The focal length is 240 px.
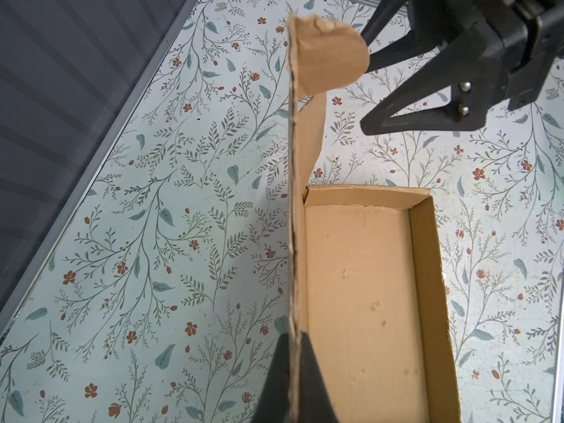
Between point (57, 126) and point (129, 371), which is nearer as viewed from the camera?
point (129, 371)

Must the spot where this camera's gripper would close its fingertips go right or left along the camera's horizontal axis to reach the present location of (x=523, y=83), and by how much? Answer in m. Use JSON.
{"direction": "right", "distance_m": 0.138}

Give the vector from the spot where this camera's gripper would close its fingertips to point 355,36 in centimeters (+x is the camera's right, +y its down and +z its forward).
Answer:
(2.7, -11.8, 0.2)

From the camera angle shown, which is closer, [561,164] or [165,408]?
[165,408]

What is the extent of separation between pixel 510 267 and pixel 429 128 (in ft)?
0.98

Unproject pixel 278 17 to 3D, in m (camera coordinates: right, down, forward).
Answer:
(-0.006, -0.343, 0.450)

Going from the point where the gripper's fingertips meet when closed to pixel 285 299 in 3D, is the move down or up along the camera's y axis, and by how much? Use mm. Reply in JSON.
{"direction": "down", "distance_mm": 64}

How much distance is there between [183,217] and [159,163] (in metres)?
0.10

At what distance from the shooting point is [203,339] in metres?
0.33

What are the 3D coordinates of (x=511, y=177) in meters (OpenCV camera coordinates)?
(0.358, -0.049, 0.353)

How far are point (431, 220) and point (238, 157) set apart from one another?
29.5 centimetres

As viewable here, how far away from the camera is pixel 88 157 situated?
42.1 cm

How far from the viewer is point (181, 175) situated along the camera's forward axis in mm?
386

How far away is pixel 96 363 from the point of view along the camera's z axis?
0.33 meters

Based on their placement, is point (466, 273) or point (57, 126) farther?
point (57, 126)

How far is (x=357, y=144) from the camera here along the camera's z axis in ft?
1.25

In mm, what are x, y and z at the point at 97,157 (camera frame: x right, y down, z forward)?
(-308, -86, 413)

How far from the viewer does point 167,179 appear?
15.19 inches

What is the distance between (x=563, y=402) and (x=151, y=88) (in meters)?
0.74

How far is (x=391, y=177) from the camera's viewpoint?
0.36 meters

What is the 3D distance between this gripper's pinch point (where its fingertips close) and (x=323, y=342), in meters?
0.24

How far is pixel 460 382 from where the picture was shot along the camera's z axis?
295mm

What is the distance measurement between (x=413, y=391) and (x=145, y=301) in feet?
1.23

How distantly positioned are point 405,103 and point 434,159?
0.893 ft

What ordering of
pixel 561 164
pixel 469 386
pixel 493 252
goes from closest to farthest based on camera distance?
1. pixel 469 386
2. pixel 493 252
3. pixel 561 164

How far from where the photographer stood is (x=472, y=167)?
0.36m

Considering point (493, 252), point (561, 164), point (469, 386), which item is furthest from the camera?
point (561, 164)
